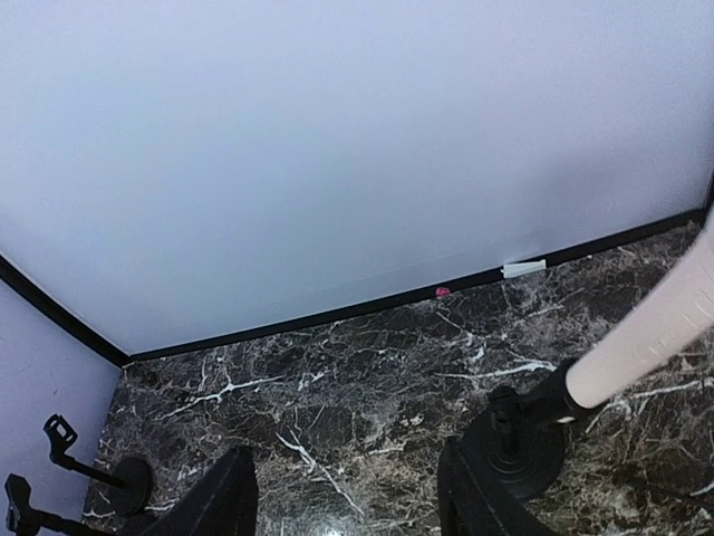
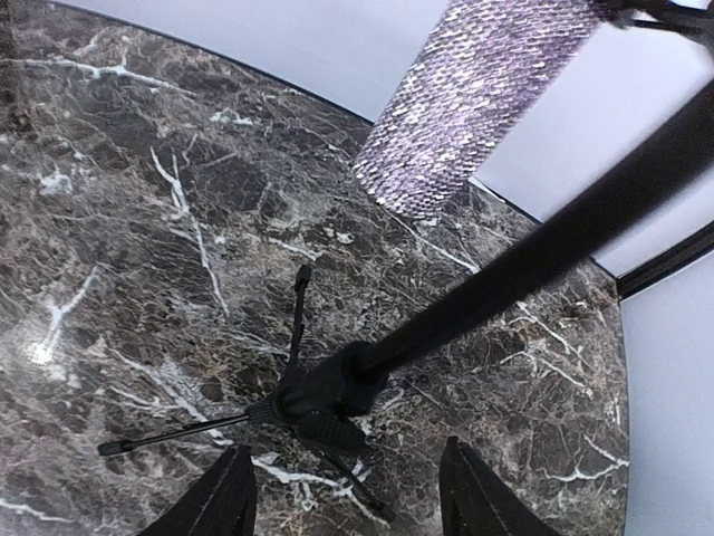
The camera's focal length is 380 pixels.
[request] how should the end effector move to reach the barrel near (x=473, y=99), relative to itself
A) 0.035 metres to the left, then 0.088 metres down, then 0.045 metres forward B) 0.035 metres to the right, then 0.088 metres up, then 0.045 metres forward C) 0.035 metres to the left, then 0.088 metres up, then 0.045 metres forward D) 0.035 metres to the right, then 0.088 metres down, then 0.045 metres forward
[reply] B)
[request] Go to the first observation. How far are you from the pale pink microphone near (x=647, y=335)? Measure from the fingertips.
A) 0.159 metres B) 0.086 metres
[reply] A)
